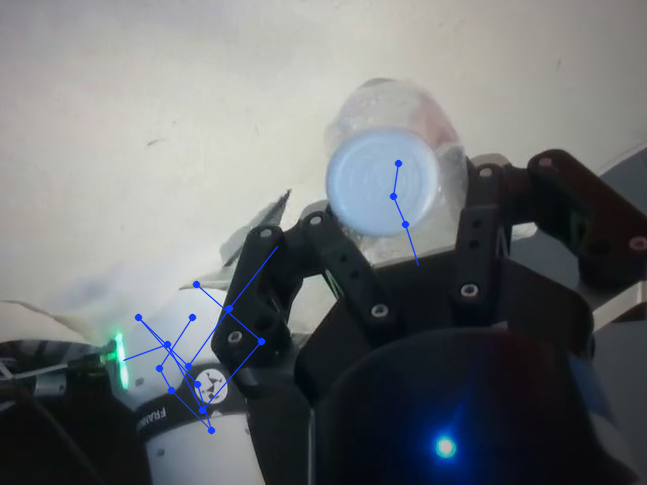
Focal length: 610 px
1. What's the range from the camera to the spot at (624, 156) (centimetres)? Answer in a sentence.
Its depth is about 72.9 centimeters.
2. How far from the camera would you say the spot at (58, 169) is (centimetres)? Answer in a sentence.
It's roughly 45.6 centimeters from the lens.
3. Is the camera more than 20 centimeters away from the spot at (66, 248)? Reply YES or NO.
YES
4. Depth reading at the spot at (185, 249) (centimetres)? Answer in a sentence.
That's 61.0 centimeters.
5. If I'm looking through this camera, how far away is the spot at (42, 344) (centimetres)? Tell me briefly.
Looks like 70.4 centimeters.
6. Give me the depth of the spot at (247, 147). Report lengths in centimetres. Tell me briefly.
Estimated at 49.8 centimeters.
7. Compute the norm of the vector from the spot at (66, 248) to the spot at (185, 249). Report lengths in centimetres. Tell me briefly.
About 10.8 centimeters apart.
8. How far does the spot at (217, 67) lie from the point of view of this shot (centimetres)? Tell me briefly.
40.8 centimeters, roughly.
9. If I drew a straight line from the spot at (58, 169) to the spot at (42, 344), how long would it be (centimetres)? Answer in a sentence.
The distance is about 32.3 centimeters.
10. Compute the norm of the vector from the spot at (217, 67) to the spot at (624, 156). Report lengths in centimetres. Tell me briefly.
Around 53.0 centimeters.
